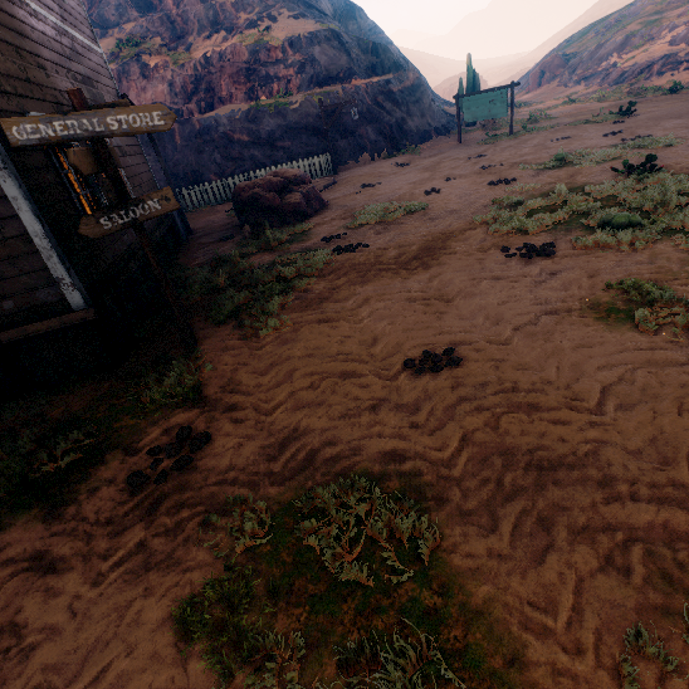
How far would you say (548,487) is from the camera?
2.90 meters

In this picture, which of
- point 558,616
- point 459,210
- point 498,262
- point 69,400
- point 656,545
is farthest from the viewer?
point 459,210

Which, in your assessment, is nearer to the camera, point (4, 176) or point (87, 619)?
point (87, 619)

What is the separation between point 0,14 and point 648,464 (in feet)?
30.2

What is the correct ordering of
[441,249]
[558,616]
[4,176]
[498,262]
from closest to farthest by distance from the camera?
1. [558,616]
2. [4,176]
3. [498,262]
4. [441,249]

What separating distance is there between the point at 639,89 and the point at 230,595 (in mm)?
33837

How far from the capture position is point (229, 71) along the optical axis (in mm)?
24432

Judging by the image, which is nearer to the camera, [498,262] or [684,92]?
[498,262]

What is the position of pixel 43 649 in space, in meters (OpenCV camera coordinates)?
(-1.95, 1.98, 2.57)

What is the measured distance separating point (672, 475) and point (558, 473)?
0.72m

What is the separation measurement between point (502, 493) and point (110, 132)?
217 inches

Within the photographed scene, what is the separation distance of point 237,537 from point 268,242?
8.37m

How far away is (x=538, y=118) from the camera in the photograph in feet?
80.7

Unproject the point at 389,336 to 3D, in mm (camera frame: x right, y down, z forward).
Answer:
(594, -97, 5273)

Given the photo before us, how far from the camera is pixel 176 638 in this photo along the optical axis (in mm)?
2494

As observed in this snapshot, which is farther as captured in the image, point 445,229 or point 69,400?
point 445,229

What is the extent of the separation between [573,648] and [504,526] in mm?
748

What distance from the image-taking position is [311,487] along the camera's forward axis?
3.37m

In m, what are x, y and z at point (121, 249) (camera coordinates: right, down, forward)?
(-4.01, -1.70, 7.41)

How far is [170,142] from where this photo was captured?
822 inches

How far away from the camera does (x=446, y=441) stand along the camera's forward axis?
3484mm

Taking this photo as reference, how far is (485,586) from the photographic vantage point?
7.77 ft

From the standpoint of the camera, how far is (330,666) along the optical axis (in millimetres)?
2180
